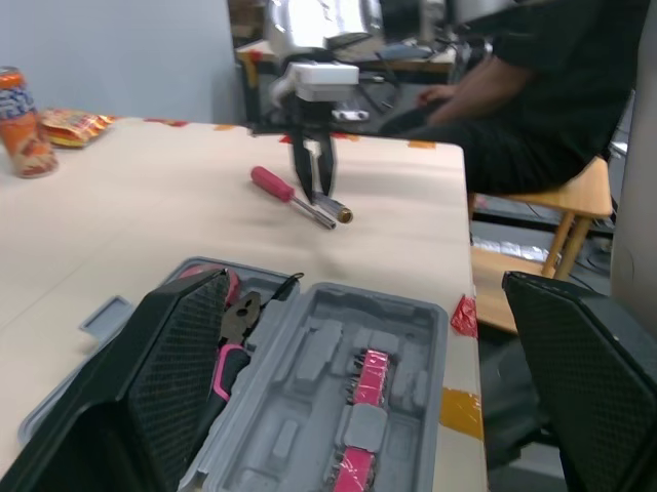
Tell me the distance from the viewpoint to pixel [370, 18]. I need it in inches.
14.1
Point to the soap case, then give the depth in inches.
soap case not found
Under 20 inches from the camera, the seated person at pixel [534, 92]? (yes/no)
no
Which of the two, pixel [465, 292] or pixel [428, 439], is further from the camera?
pixel [465, 292]
